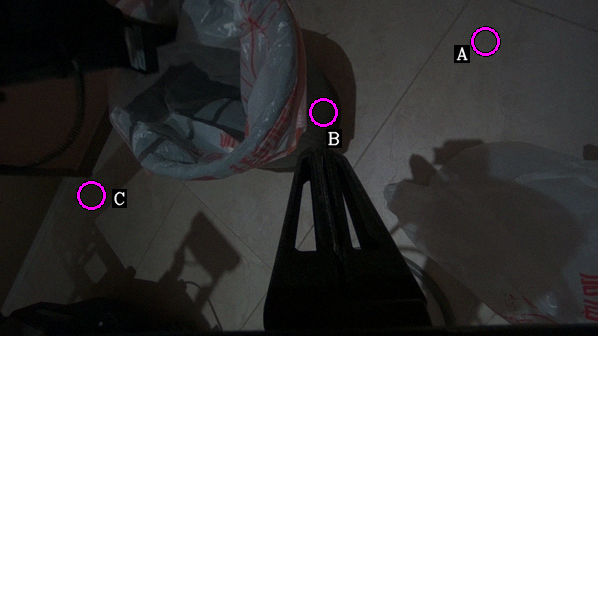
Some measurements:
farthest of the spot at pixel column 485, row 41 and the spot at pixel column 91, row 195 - The spot at pixel column 91, row 195.
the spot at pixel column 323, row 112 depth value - 49 cm.
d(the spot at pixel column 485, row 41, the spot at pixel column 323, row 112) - 28 cm.
